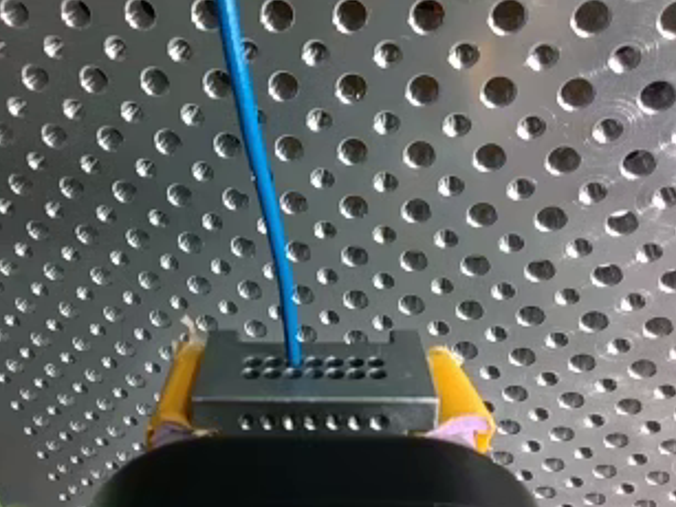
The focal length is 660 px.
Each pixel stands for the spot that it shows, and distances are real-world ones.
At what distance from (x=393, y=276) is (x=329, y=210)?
3.4cm

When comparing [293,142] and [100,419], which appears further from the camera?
[100,419]

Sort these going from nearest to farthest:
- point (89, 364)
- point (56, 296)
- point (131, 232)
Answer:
point (131, 232) < point (56, 296) < point (89, 364)

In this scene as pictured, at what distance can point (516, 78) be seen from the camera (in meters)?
0.183

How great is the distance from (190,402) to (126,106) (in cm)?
12.9

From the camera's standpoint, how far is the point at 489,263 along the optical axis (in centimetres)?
22.2

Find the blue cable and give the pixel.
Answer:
[258, 177]

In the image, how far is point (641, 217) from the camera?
20.2 centimetres

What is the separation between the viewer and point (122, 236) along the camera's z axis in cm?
24.1

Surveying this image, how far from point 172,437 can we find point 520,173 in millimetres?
134

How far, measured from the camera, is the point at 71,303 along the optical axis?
26.9 cm

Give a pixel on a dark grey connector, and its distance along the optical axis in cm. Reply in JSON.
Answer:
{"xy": [315, 386], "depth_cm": 10.9}

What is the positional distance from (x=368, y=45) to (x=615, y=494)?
216mm

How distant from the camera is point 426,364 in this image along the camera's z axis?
0.115 metres

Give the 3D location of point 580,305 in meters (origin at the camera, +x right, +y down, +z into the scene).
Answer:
(0.080, 0.017, 0.225)

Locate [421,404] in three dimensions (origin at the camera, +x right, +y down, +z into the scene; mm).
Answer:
(13, 24, 107)

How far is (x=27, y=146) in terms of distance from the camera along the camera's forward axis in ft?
0.734

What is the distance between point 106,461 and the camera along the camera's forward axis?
34.0cm

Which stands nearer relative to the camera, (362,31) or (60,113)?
(362,31)
